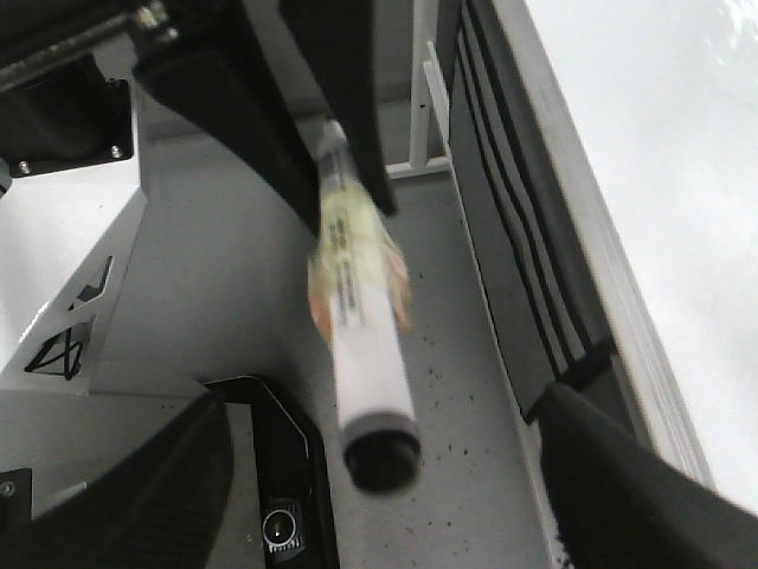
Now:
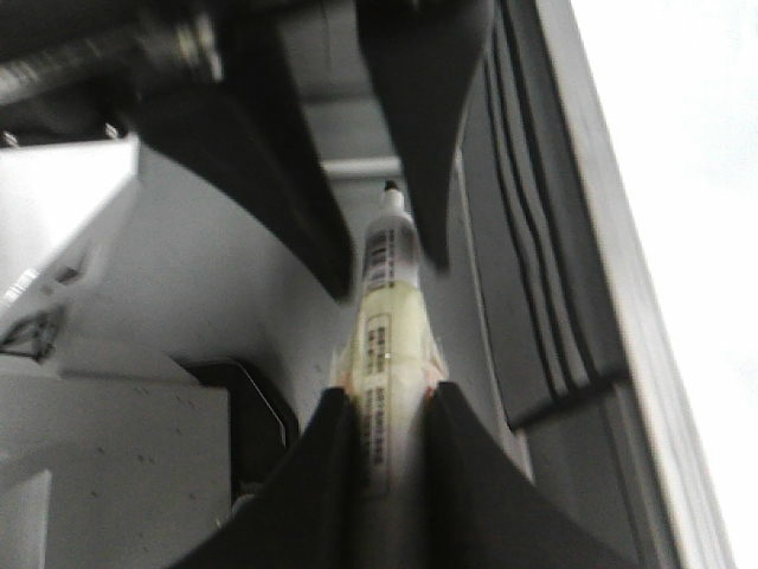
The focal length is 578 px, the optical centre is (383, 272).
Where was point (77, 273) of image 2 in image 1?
[95, 289]
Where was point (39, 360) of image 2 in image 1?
[69, 378]
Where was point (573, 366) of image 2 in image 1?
[571, 342]
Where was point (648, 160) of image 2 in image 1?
[608, 131]
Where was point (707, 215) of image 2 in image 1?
[663, 173]
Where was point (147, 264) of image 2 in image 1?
[163, 291]
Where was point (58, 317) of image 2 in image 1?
[82, 334]
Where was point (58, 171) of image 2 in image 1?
[73, 195]
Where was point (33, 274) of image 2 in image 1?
[55, 291]
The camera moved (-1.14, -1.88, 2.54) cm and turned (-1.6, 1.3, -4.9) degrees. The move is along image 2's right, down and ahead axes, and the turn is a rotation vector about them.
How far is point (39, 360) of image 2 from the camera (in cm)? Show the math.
Same point in image 1: (69, 378)
Lens distortion: small
Corrected for the turn = (69, 378) rotated by (1.6, -1.3, 4.9) degrees = (46, 335)
Parallax in y = 335 - 360 = -25 px
Pixels from centre = 335 - 272 = 63 px
Depth = (focal length * move down - pixels from centre * move ahead) / parallax = (578 * (-1.88) - 63 * 2.54) / (-25) = (-1086.64 - 160.02) / (-25) = -1246.66 / (-25) = 49.9 cm
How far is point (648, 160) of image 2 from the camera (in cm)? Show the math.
Same point in image 1: (608, 131)
Lens distortion: small
Corrected for the turn = (608, 131) rotated by (1.6, -1.3, 4.9) degrees = (606, 134)
Parallax in x = 606 - 648 = -42 px
Pixels from centre = 606 - 383 = 223 px
Depth = (focal length * move right - pixels from centre * move ahead) / parallax = (578 * (-1.14) - 223 * 2.54) / (-42) = (-658.92 - 566.42) / (-42) = -1225.34 / (-42) = 29.2 cm
